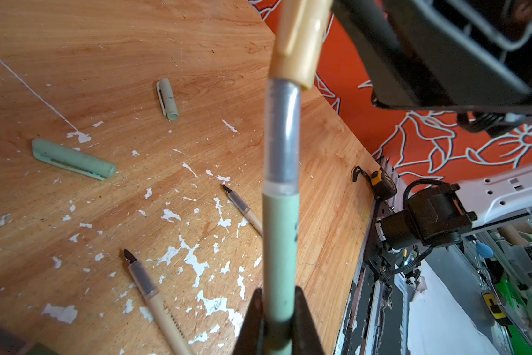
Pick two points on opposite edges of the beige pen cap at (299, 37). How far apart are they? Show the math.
Physical span ≈ 1.2 cm
Edges: (276, 32), (323, 42)
Span in pixels = sqrt((323 - 276)^2 + (42 - 32)^2) = 48 px
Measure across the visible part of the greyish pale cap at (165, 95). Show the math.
Physical span ≈ 5.7 cm
Edges: (161, 79), (172, 120)
Span in pixels = sqrt((172 - 161)^2 + (120 - 79)^2) = 42 px
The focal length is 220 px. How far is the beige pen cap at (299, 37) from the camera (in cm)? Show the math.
Depth = focal length * physical span / span in pixels = 220 * 1.2 / 48 = 5.5 cm
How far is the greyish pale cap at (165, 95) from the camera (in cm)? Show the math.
Depth = focal length * physical span / span in pixels = 220 * 5.7 / 42 = 29.9 cm
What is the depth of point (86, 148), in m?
0.204
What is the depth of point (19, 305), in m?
0.140
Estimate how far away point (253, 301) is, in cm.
7.1
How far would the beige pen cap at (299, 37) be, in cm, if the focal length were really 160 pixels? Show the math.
Depth = focal length * physical span / span in pixels = 160 * 1.2 / 48 = 4.0 cm
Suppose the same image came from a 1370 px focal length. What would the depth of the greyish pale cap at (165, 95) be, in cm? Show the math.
Depth = focal length * physical span / span in pixels = 1370 * 5.7 / 42 = 185.9 cm
